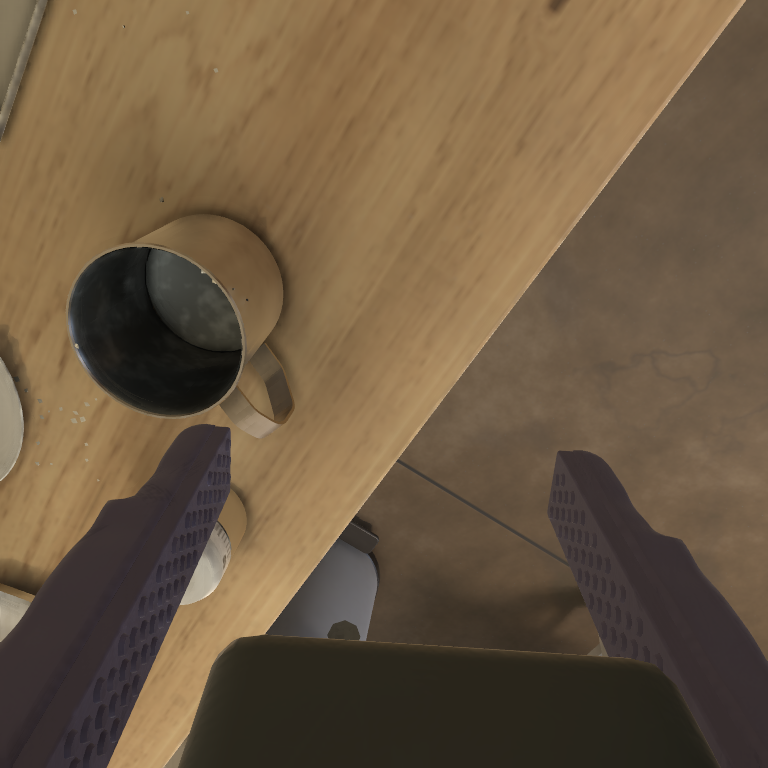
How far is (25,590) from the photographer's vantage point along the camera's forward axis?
0.52 metres

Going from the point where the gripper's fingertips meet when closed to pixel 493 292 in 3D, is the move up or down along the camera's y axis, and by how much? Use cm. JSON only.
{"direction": "up", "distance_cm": 6.9}

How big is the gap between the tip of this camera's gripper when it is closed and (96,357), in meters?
0.23

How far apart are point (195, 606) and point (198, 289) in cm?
23.7

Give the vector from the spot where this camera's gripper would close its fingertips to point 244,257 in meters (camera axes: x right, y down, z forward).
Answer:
(-0.071, -0.083, 0.189)

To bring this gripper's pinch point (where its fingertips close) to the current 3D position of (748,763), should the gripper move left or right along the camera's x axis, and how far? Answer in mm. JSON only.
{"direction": "right", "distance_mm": 40}

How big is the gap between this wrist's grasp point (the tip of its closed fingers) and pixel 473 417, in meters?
1.18

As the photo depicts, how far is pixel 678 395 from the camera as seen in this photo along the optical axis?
1.26m

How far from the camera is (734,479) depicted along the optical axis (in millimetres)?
1313

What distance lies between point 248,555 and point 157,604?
1.254 ft

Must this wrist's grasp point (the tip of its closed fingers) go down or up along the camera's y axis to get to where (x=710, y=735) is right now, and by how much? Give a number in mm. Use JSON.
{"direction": "down", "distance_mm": 22}

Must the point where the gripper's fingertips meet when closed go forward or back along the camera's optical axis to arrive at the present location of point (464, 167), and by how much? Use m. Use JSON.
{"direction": "forward", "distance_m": 0.191}

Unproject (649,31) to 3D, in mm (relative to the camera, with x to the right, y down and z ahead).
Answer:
(120, -159, 323)

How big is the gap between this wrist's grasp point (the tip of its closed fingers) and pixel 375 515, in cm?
131.0

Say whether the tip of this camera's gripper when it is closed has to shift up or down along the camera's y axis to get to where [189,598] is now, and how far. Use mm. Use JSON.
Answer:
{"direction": "down", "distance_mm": 107}

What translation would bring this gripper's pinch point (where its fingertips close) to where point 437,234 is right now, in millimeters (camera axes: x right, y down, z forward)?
(26, -99, 207)

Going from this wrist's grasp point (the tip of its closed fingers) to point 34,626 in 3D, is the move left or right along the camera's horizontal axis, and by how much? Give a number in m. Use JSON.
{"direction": "left", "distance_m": 0.048}

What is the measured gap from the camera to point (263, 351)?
1.303 feet

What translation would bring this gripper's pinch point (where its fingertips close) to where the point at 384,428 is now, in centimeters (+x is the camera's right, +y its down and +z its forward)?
(-0.2, 0.6, 26.0)

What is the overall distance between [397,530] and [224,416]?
42.04 inches
